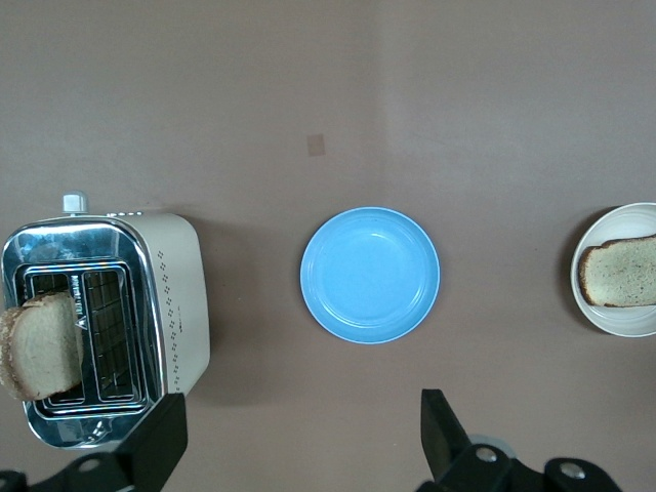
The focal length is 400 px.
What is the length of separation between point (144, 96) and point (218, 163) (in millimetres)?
138

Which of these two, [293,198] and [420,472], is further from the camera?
[420,472]

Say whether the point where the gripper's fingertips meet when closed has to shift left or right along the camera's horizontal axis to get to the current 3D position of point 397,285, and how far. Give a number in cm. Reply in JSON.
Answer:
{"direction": "right", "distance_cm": 10.7}

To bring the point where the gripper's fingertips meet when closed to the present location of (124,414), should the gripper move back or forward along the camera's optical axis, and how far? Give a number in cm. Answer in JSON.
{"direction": "forward", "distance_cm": 25.5}

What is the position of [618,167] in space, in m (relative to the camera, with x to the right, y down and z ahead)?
(0.420, -0.121, 0.574)

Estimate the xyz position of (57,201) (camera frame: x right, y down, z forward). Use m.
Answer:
(-0.395, -0.071, 0.569)

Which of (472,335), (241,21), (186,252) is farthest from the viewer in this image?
(472,335)

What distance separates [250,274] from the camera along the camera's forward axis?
1.924 ft

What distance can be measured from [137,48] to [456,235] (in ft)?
1.714

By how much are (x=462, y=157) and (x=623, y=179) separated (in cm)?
24.1

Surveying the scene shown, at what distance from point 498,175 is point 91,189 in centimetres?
58.9

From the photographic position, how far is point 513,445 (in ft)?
2.050

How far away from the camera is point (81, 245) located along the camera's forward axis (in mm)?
395

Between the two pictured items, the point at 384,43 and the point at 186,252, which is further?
the point at 384,43

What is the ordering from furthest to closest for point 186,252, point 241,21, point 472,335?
point 472,335
point 241,21
point 186,252

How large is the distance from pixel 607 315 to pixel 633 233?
0.127m

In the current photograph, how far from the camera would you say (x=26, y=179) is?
0.565 m

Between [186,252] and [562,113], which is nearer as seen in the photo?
[186,252]

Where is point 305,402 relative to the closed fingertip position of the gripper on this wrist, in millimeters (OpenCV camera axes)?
(-29, 172, 447)

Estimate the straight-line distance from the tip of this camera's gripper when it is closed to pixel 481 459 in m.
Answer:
0.080

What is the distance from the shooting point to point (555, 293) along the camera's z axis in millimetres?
596

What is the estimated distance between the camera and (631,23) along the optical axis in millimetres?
552

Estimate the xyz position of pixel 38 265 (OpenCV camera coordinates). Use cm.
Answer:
(-29.6, 1.6, 39.8)

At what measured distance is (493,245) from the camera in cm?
58.6

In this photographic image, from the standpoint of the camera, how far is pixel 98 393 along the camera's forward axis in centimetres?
41.7

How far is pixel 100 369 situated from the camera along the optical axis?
1.373ft

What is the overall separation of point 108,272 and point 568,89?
643 mm
